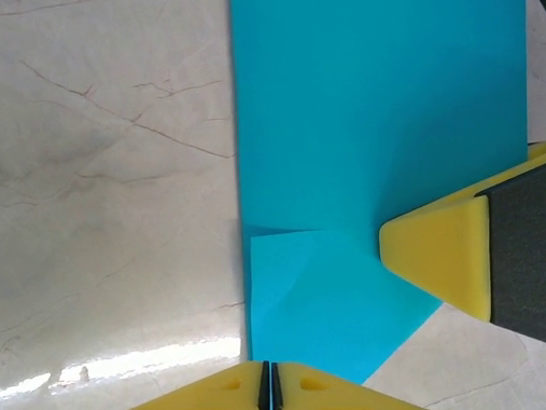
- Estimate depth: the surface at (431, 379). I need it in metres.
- Approx. 0.191 metres.
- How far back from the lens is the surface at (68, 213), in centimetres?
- Approx. 11.7 centimetres.
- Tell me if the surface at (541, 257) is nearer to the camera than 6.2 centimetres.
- No.
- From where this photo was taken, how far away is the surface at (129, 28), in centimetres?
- Approx. 12.1 centimetres.
